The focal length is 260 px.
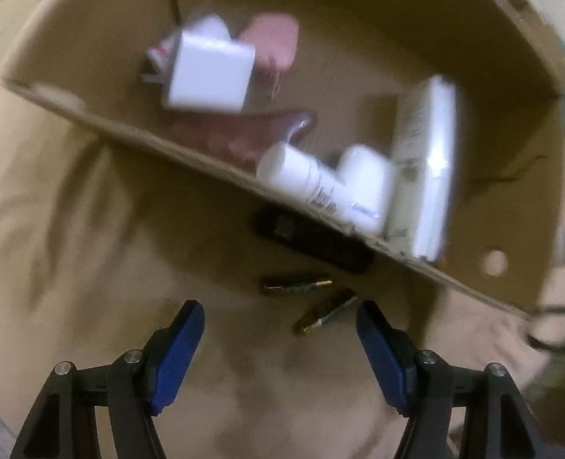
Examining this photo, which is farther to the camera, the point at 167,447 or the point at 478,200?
the point at 478,200

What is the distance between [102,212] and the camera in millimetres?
120

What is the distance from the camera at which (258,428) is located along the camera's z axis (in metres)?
0.13

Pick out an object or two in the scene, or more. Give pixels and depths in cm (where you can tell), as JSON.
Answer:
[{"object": "bed", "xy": [69, 220], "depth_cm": 11.3}, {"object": "white charger", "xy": [211, 71], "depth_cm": 11.0}, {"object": "flat white case", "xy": [433, 165], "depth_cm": 13.5}, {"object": "cardboard box", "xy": [205, 161]}]

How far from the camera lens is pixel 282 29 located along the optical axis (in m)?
0.13

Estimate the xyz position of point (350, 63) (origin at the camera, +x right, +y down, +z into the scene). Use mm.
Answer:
(50, -121, 160)

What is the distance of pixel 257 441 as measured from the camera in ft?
0.43

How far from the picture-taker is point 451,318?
18.5 cm

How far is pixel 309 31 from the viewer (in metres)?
0.15

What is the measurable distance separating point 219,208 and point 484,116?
0.859 ft

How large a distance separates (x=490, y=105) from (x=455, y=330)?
215 mm

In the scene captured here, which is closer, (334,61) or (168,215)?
(168,215)

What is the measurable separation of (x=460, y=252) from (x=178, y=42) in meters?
0.25

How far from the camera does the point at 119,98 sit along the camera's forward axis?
11.3 cm

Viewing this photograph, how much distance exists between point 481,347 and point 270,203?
26.3 centimetres

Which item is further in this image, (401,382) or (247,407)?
(247,407)

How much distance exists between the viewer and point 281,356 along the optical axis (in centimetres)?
14.2

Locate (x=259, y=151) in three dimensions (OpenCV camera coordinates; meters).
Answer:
(-0.013, -0.044, 0.144)
